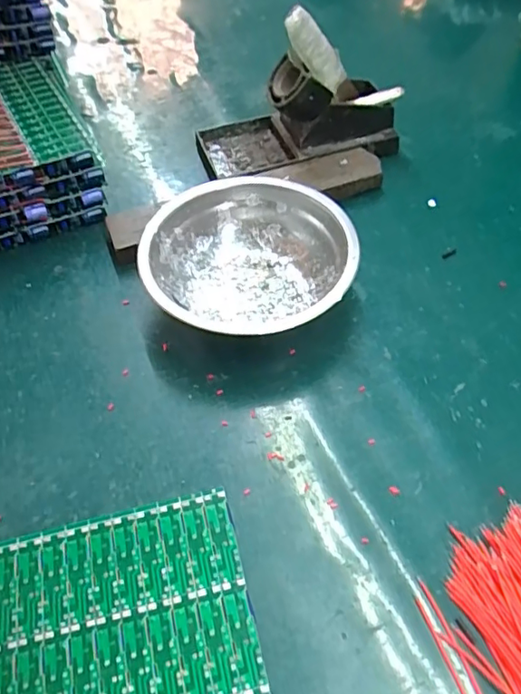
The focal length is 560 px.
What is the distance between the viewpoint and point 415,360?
1.074ft

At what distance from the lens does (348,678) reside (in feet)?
0.769

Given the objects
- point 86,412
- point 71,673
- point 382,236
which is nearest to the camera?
point 71,673

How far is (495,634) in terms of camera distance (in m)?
0.241

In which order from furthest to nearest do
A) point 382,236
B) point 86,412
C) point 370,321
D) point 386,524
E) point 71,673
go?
point 382,236, point 370,321, point 86,412, point 386,524, point 71,673

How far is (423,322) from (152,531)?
19.8cm

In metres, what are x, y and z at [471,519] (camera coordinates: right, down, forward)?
(0.101, 0.082, 0.271)

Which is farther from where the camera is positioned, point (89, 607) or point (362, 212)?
point (362, 212)

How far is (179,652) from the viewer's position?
230mm

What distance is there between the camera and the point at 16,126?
371 mm

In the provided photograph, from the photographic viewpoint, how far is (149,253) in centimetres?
32.7

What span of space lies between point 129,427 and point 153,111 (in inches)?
12.06

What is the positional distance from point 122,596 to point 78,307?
0.183 meters

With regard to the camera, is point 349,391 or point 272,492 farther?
point 349,391

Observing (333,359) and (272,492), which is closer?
(272,492)

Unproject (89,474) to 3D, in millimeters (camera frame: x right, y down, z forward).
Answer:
(-89, 66, 290)

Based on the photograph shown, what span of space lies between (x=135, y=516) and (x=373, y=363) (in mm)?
156

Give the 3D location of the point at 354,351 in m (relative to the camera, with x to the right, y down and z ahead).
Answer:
(0.056, 0.003, 0.333)

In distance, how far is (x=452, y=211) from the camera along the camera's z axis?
399 millimetres

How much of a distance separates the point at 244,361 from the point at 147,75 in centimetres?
33.8

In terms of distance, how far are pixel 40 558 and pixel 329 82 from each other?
375 millimetres

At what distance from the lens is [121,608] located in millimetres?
240

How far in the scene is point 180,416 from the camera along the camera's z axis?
0.306m
